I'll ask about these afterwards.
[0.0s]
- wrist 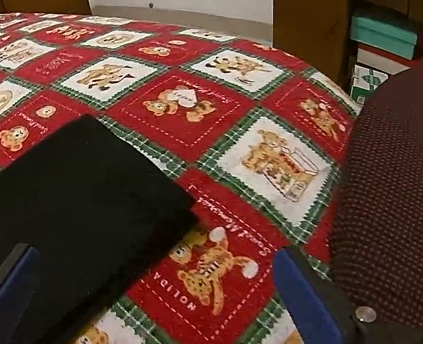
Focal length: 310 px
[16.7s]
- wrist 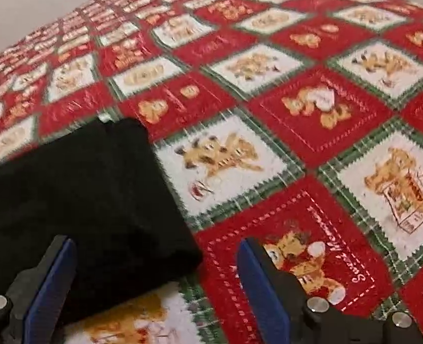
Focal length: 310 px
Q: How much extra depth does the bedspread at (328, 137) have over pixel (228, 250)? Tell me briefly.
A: 4.3 cm more distance.
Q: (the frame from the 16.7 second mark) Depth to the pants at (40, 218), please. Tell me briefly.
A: 17.0 cm or so.
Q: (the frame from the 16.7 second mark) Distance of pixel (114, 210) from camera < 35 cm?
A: yes
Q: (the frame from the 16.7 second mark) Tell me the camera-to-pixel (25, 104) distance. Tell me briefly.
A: It's about 41.4 cm away.
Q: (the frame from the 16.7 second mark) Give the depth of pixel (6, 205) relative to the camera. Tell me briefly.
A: Somewhere near 18.2 cm.
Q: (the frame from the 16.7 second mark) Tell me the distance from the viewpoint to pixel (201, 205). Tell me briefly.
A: I'd say 20.2 cm.
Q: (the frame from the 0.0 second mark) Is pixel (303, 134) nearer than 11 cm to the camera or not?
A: no
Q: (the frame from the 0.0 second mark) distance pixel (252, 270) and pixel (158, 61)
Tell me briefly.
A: It comes to 24.5 cm.
